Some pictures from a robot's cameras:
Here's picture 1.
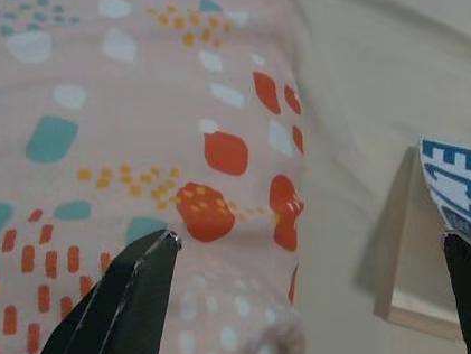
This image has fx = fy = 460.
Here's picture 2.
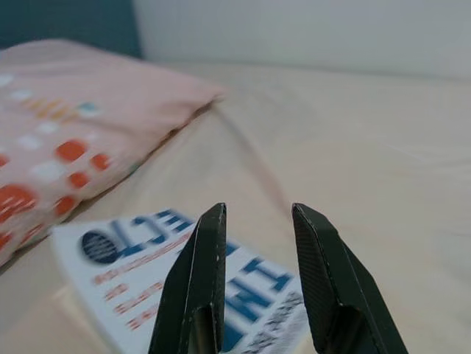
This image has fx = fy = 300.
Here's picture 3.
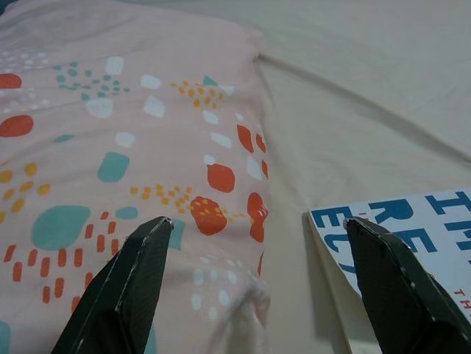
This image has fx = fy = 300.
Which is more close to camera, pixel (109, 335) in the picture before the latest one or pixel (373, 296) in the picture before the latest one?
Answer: Should be pixel (373, 296) in the picture before the latest one.
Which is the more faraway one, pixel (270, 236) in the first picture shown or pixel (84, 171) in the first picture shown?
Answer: Pixel (270, 236) in the first picture shown, it's more distant.
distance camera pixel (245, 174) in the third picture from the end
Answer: Estimated at 0.234 m.
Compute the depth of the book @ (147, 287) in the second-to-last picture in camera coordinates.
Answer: Maybe 0.256 m.
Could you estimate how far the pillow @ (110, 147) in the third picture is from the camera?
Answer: 0.210 m, roughly.
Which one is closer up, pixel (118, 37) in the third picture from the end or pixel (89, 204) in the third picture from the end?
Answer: Should be pixel (89, 204) in the third picture from the end.
